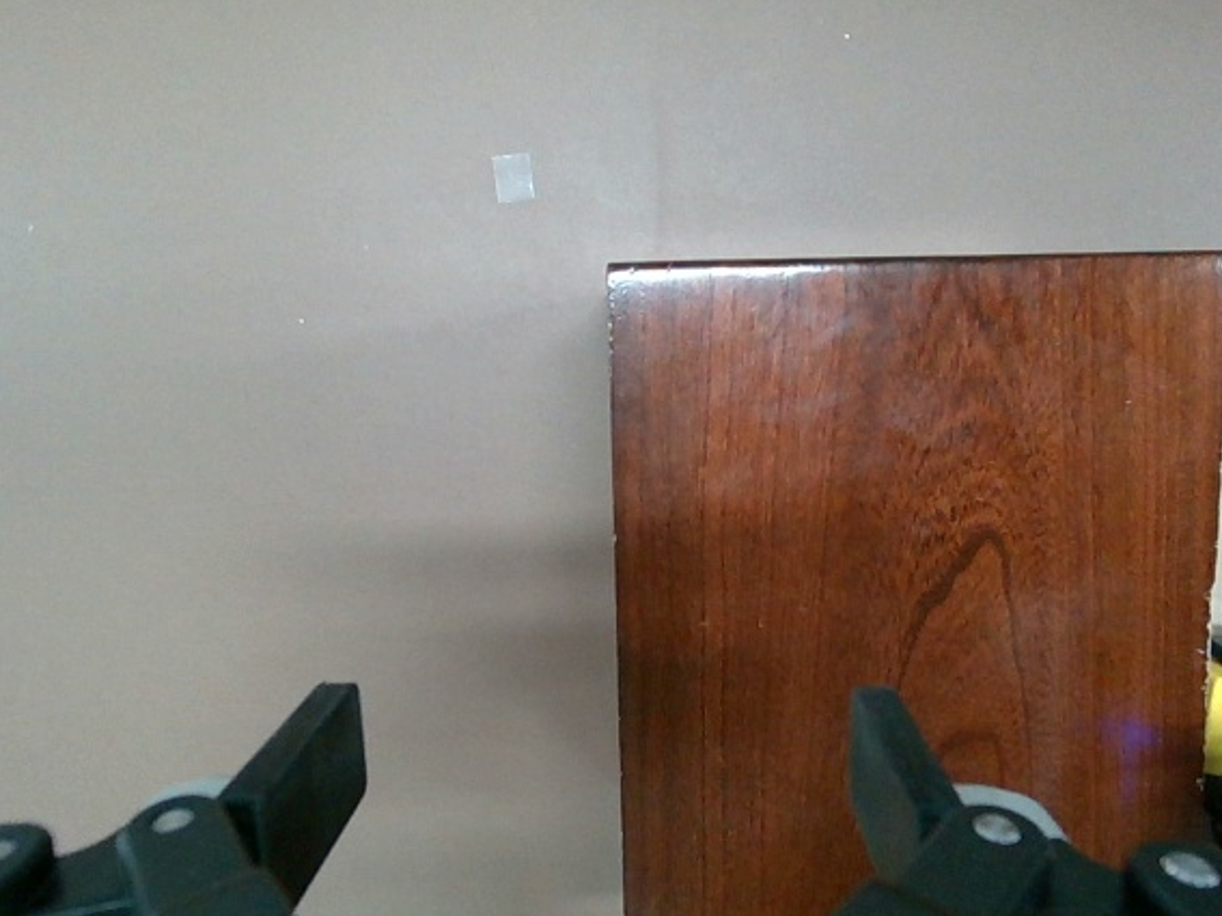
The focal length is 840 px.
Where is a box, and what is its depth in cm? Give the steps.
Pixel: (921, 567)
Opposite edges: (617, 609), (1207, 597)
Span in pixels = sqrt((1207 - 617)**2 + (609 - 597)**2) = 590 px
True span ~ 25.2 cm
Distance from the camera = focal length * true span / span in pixels = 840 * 25.2 / 590 = 35.9 cm
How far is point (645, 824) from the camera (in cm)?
36.6
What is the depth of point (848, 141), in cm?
53.1
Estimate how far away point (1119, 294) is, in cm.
33.8
